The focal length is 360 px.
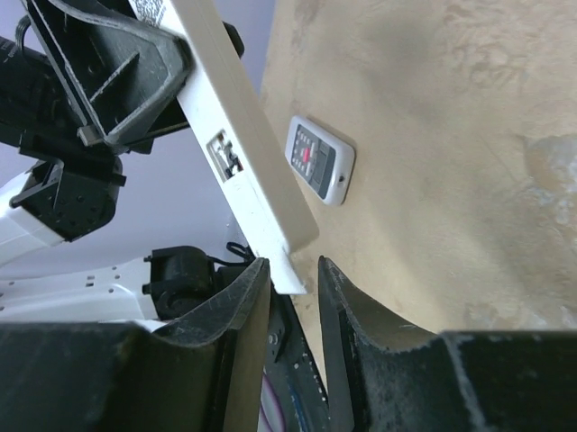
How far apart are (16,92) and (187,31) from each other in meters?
0.177

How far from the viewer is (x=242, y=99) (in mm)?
146

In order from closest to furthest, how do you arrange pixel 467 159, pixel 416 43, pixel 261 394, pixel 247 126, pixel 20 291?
pixel 247 126 < pixel 467 159 < pixel 416 43 < pixel 20 291 < pixel 261 394

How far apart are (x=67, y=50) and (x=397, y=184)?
207mm

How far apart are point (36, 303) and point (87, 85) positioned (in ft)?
0.999

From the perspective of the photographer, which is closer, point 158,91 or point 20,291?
point 158,91

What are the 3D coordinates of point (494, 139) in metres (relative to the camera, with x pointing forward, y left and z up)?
(0.172, -0.097, 0.040)

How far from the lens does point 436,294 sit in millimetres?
204

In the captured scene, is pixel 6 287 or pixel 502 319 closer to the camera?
pixel 502 319

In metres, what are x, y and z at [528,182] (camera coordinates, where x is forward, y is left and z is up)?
(0.155, -0.103, 0.017)

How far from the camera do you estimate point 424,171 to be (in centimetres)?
21.7

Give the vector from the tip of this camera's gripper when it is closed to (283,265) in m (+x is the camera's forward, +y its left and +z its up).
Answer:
(0.008, 0.004, -0.002)

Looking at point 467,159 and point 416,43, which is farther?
point 416,43

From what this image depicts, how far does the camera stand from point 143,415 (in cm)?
3.7

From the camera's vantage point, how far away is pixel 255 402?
4.03 inches

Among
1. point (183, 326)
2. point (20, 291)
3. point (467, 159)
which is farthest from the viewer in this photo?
point (20, 291)

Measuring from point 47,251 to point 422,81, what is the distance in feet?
2.422

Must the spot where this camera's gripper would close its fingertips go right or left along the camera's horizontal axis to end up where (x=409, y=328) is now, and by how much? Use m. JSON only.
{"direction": "right", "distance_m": 0.024}

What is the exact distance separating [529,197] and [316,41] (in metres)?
0.296

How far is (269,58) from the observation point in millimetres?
536

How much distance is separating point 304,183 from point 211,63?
0.253 m

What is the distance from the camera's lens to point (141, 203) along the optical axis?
0.684 metres

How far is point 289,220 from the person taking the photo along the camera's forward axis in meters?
0.149

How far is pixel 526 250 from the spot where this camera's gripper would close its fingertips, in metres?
0.104

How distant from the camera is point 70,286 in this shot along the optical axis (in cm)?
39.6

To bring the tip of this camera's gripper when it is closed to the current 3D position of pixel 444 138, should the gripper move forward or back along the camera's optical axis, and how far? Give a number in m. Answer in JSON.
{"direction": "forward", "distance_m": 0.053}

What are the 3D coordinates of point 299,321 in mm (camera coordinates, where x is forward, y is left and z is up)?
(396, -5, -112)
